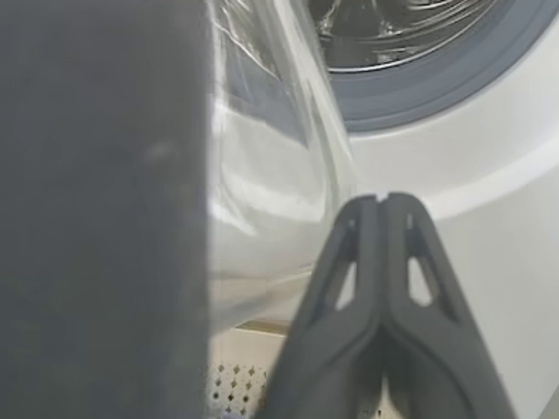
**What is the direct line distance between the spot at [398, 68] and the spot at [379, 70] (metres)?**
About 0.013 m

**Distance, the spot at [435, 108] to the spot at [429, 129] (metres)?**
About 0.019 m

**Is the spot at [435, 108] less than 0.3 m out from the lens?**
No

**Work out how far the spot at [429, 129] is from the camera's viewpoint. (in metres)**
About 0.472 m

